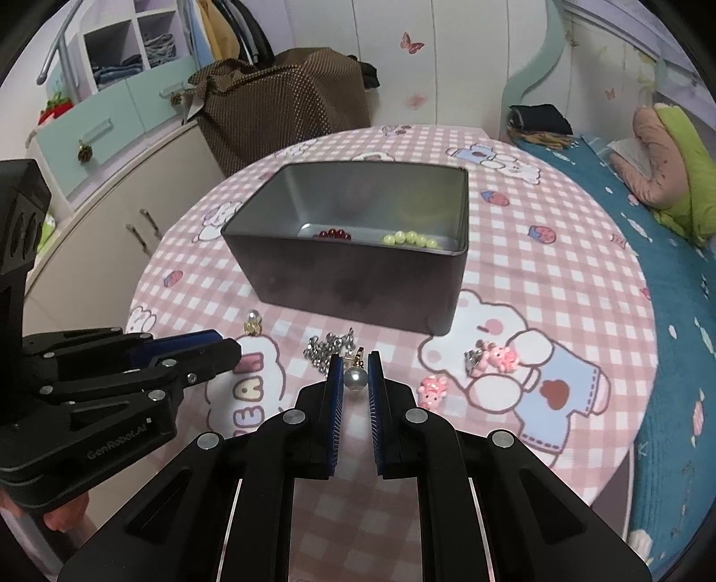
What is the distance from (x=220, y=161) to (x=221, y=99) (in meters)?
0.273

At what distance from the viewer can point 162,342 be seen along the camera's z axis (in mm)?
123

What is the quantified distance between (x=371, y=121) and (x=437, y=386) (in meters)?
1.631

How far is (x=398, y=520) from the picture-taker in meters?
0.103

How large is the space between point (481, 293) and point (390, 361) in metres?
0.082

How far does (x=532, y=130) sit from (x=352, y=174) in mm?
1362

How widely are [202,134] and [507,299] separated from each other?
3.663 ft

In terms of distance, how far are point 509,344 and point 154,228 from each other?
3.011 feet

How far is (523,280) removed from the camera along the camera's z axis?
7.19 inches

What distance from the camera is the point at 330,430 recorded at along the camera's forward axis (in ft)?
0.252

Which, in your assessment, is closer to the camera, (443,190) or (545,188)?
(443,190)

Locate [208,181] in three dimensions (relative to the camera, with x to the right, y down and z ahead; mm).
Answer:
(-557, -445, 895)

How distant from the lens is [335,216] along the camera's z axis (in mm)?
241

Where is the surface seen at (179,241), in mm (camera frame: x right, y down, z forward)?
(-218, -71, 293)

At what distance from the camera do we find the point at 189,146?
2.481ft

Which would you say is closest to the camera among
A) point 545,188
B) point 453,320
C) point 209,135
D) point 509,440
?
point 509,440

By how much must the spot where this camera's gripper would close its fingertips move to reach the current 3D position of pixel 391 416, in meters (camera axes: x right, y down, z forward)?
(0.011, 0.001, -0.048)

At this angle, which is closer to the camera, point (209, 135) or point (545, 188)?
point (545, 188)

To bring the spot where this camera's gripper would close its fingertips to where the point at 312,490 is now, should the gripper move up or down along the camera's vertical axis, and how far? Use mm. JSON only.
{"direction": "down", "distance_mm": 65}

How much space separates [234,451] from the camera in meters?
0.069

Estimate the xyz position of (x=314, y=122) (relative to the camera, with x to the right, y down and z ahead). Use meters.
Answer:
(-0.121, -0.554, 0.746)

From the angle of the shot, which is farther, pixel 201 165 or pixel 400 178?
pixel 201 165

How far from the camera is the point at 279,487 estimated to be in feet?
0.171

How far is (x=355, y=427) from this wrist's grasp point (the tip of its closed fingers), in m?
0.036

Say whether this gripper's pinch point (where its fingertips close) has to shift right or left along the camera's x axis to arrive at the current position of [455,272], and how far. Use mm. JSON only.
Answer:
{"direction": "right", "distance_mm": 47}

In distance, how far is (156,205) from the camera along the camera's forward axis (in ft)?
2.213

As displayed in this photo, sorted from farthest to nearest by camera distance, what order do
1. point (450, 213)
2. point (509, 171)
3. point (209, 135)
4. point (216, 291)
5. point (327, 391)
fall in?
1. point (209, 135)
2. point (509, 171)
3. point (216, 291)
4. point (450, 213)
5. point (327, 391)
